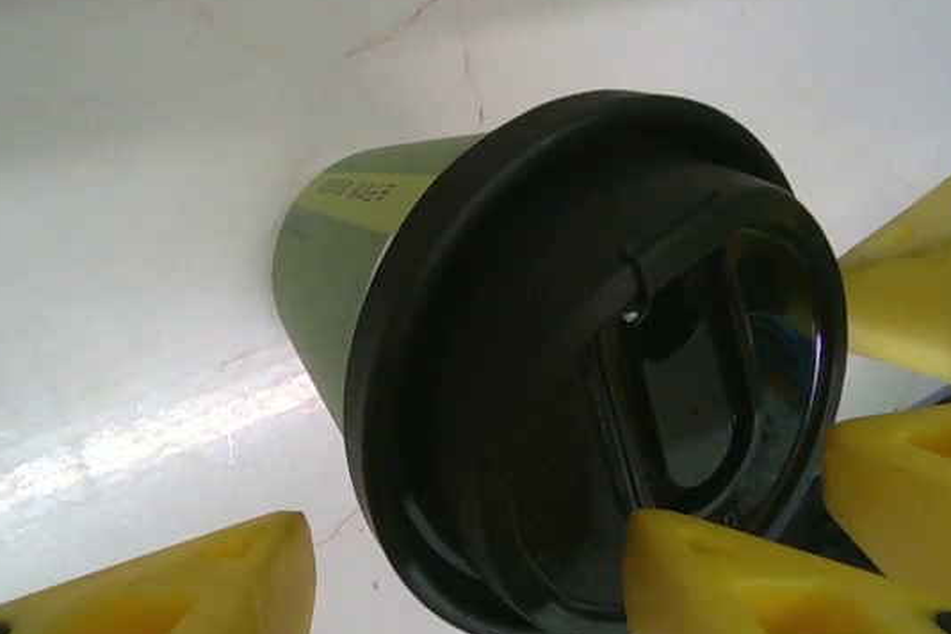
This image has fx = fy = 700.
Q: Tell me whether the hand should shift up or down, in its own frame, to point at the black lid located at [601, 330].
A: up
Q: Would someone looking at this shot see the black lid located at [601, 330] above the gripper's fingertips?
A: yes
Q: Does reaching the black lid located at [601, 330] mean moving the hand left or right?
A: right
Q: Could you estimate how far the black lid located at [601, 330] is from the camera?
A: 8.5 cm
